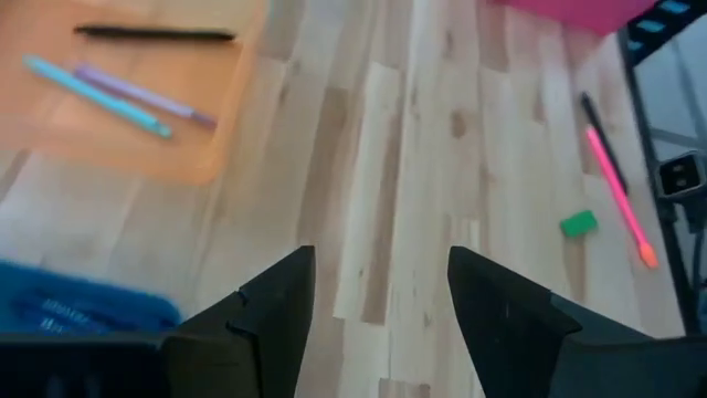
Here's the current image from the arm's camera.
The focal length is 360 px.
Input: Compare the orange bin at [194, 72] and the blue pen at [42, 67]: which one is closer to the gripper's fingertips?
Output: orange bin
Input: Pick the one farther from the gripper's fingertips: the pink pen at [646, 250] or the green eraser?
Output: pink pen
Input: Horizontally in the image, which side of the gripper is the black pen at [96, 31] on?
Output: left
